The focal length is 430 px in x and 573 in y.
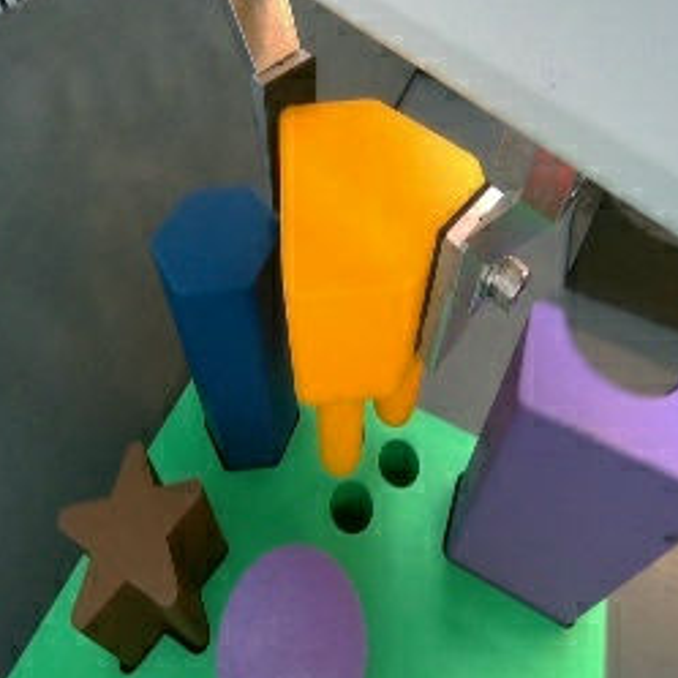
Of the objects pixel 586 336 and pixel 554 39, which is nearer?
pixel 554 39

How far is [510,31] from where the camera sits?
64 mm

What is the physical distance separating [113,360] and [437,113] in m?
0.413

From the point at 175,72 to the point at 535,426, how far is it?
0.295 m

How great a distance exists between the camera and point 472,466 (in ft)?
0.628

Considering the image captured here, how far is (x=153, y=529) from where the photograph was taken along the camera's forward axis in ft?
0.511

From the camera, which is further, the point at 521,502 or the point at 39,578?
the point at 39,578

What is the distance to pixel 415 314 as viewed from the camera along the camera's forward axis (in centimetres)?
11.9

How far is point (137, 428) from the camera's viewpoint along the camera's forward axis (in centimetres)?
25.4

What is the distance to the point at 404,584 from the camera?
0.197 m

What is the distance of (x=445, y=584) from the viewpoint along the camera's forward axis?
0.198 metres

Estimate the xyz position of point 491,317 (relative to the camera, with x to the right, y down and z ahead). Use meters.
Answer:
(0.124, -0.013, 0.348)

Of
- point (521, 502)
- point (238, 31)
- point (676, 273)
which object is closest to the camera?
point (238, 31)

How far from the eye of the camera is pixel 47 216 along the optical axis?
0.765 feet

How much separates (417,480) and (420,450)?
0.045 ft

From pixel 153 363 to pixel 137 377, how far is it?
0.012 metres

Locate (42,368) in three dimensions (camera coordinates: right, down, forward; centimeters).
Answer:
(-15.9, 1.2, 22.3)

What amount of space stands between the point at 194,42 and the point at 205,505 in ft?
0.876

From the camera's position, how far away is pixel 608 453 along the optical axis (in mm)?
123

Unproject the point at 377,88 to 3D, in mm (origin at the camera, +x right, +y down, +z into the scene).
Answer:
(42, -209, 474)

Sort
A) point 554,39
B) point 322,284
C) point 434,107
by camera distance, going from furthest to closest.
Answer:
point 434,107 → point 322,284 → point 554,39

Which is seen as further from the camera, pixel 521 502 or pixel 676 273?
pixel 676 273

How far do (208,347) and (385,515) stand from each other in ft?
0.357
